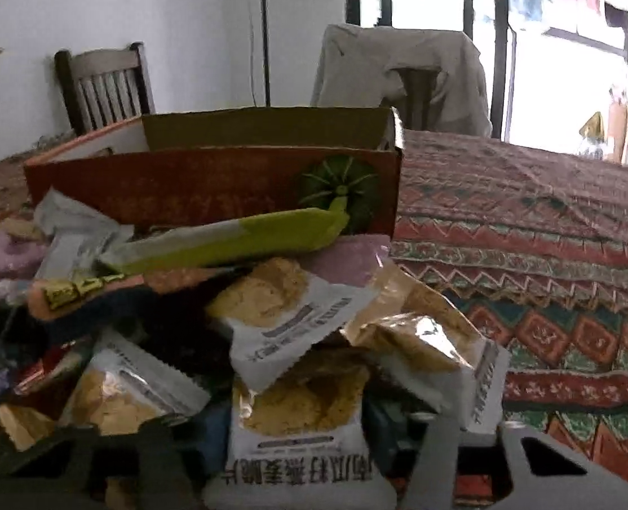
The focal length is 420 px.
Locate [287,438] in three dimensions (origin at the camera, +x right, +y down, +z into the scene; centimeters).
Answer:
(-0.7, 5.1, 10.8)

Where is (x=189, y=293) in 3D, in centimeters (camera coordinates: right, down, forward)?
(-5.2, 1.6, 16.9)

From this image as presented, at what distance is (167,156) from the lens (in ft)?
0.94

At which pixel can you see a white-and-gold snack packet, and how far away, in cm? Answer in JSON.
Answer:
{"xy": [298, 418], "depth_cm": 11.4}

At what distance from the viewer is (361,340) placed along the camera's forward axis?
0.464 ft

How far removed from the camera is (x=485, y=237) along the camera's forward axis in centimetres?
31.3

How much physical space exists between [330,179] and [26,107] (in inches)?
35.02

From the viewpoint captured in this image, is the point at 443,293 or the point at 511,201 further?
the point at 511,201

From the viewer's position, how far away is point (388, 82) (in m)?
1.16

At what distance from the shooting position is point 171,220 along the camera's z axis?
31.5 centimetres

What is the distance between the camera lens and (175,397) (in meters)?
0.13

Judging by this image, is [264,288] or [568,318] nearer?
[264,288]

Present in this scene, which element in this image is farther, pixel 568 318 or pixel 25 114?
pixel 25 114

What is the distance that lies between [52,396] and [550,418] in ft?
0.69

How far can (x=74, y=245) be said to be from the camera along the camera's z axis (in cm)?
23.3

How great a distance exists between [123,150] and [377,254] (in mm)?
386

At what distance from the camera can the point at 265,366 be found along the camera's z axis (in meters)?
0.13

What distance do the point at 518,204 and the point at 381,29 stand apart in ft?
3.18
